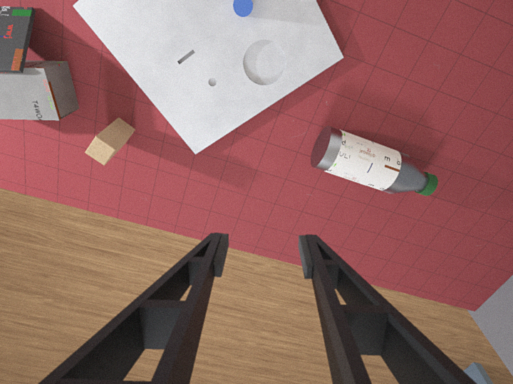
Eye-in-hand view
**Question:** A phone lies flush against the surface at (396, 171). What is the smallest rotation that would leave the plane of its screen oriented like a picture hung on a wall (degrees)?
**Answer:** 68 degrees

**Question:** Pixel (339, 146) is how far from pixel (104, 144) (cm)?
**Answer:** 26.7 cm

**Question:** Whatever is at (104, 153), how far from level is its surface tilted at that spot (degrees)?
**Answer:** 0 degrees

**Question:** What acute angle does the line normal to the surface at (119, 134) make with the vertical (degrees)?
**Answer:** 90 degrees

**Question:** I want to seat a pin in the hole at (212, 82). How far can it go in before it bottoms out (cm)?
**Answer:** 0.4 cm

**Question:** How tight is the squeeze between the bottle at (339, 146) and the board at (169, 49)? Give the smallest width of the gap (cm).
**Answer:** 5.9 cm

